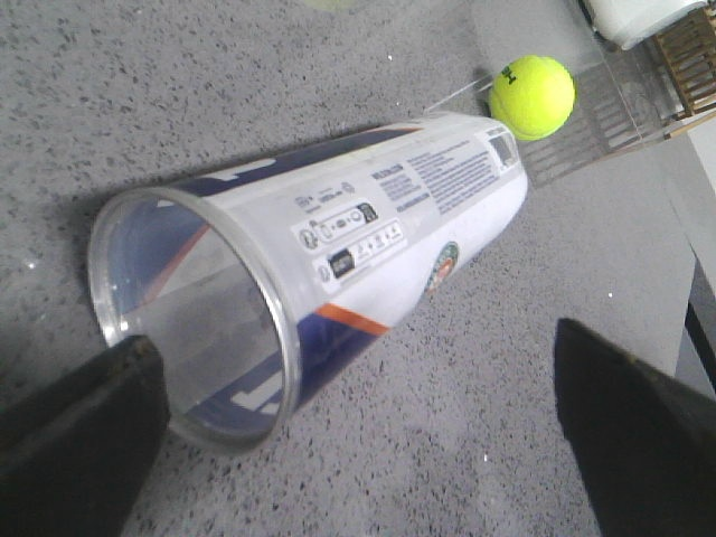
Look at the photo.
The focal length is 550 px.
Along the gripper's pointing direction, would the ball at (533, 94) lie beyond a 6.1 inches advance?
Yes
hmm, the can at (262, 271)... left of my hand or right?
Left
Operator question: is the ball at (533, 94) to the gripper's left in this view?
No
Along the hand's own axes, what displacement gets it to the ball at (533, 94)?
Right: 5.4 inches; up: 1.3 inches; forward: 13.0 inches
